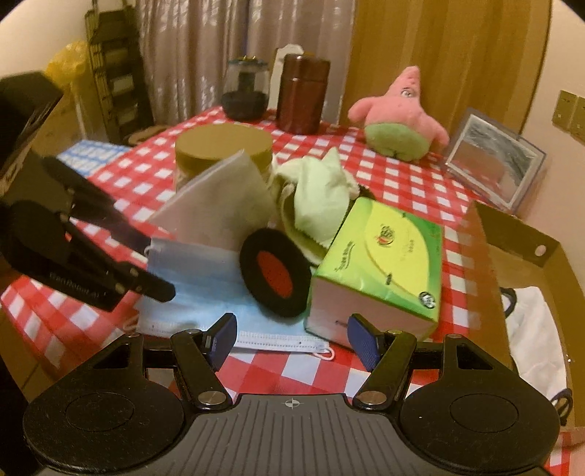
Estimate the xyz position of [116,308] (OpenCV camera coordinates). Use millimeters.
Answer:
(-176, 56, 232)

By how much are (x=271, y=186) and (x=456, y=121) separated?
1.960 ft

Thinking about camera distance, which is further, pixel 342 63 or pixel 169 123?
pixel 169 123

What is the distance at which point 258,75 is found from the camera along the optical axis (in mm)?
579

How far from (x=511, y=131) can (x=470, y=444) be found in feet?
2.113

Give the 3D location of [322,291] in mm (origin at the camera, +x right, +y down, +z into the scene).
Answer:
(22, 27, 194)

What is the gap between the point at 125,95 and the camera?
163.4 centimetres

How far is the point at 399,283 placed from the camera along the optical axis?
0.181 metres

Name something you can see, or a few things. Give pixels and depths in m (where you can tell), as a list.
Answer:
- pale wall (563,54)
- tissue pack (380,263): 0.193 m
- dark shelf (116,73): 1.450 m

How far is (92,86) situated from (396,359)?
88.25 inches

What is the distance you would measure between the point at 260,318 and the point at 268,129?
1.673 feet

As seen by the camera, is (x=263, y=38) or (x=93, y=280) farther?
(x=263, y=38)

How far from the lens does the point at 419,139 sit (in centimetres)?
50.5

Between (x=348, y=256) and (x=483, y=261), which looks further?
(x=483, y=261)

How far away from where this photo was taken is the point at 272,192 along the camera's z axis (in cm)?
27.4

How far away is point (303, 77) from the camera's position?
51.4 centimetres

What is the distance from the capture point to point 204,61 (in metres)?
1.430

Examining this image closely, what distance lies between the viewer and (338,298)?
193mm
